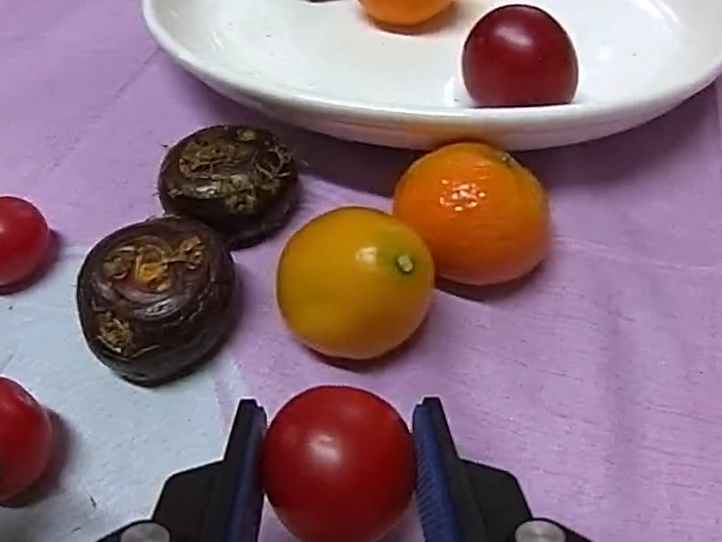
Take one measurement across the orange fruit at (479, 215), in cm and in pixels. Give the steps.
Actual span ≈ 4.1 cm
Opposite edges: (433, 151), (522, 275)
Span in pixels = √((522 − 433)² + (275 − 151)²) = 153 px
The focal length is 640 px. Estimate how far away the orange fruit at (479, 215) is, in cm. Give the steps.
Depth = focal length × actual span ÷ span in pixels = 640 × 4.1 ÷ 153 = 17.2 cm
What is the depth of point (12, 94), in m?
0.258
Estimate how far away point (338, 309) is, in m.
0.144
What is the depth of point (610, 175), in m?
0.199
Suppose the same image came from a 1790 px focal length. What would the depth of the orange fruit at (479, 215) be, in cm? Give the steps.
Depth = focal length × actual span ÷ span in pixels = 1790 × 4.1 ÷ 153 = 48.0 cm
